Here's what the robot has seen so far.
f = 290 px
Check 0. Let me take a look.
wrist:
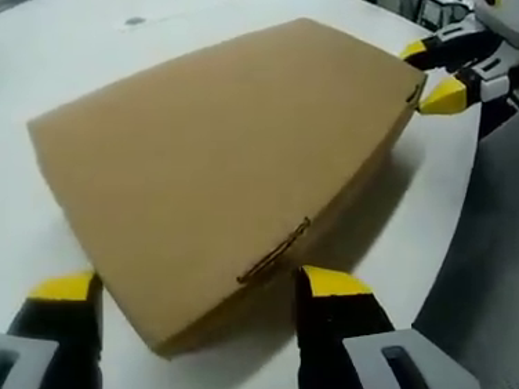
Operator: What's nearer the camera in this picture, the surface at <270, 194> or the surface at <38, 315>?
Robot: The surface at <38, 315>.
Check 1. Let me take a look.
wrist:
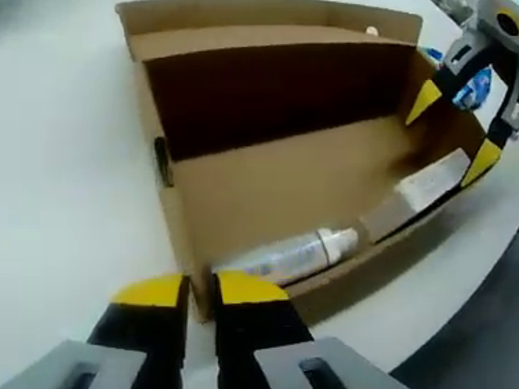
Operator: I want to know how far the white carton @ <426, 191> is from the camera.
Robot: 20 centimeters.
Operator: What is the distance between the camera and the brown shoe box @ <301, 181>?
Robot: 25 centimeters.
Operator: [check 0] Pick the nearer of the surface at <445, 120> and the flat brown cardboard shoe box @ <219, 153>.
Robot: The flat brown cardboard shoe box @ <219, 153>.
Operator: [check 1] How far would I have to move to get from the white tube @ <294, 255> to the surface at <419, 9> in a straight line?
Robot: 79 centimeters.
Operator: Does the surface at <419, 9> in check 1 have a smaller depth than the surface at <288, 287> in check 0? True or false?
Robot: False.
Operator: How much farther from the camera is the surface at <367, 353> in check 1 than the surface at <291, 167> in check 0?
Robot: 7 centimeters.
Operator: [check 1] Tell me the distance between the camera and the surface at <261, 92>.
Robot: 22 centimeters.
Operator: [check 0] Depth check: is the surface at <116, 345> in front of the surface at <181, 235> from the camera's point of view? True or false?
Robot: False.
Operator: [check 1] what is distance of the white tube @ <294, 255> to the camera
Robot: 19 centimeters.
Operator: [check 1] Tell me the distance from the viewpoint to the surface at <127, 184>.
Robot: 21 centimeters.
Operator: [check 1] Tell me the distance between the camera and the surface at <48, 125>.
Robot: 21 centimeters.
